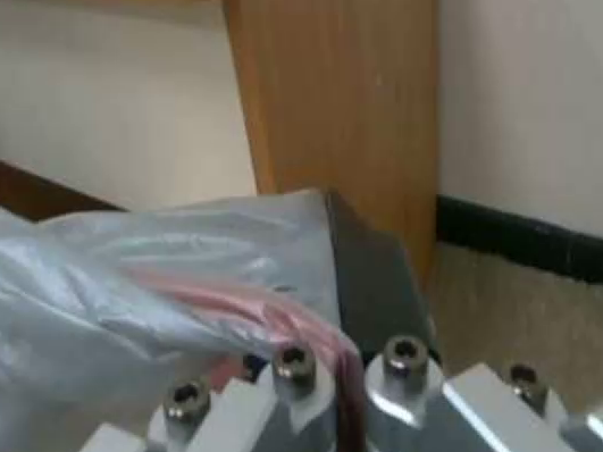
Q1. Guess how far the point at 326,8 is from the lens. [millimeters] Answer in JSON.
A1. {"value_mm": 341}

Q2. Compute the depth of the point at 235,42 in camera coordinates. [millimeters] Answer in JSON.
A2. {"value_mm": 274}

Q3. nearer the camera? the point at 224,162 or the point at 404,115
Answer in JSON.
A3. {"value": "point at 224,162"}

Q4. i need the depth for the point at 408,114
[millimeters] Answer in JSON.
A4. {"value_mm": 533}

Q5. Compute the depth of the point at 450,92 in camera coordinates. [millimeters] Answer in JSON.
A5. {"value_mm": 615}

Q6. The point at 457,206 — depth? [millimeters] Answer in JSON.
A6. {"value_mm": 692}

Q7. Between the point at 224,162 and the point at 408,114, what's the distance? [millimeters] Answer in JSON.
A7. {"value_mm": 258}

